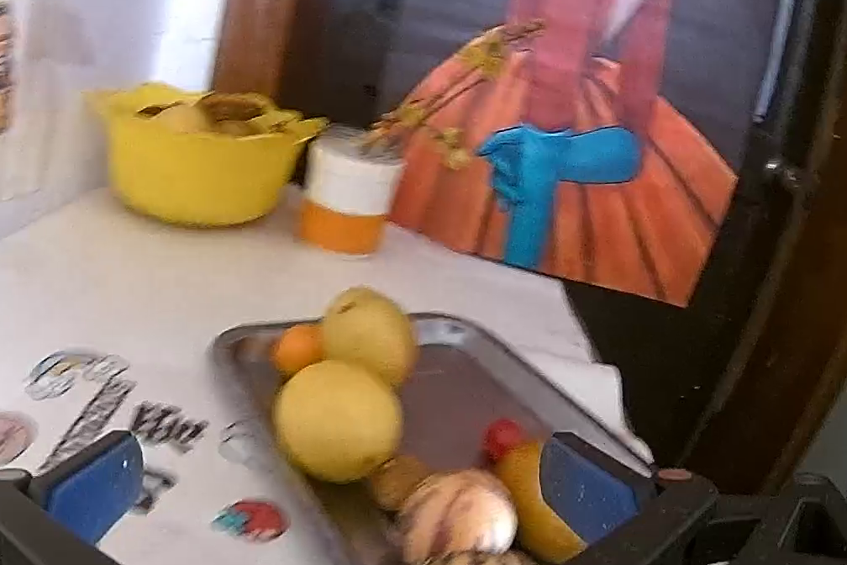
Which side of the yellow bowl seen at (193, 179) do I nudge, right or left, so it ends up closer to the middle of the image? left
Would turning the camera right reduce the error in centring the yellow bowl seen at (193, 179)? no
